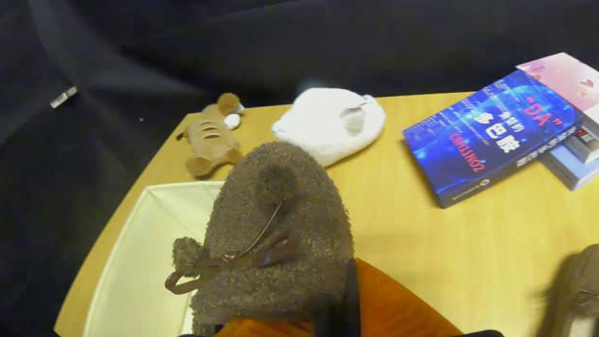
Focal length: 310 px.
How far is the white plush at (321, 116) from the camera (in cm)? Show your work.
True size ~ 15.4 cm
Endpoints: (295, 100), (369, 144)
Apparent size = sqrt((369 - 295)**2 + (144 - 100)**2) = 86 px
Depth = focal length * true size / apparent size = 310 * 15.4 / 86 = 55.5 cm
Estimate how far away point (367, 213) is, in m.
0.467
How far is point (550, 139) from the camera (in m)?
0.391
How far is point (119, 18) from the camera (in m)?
0.679
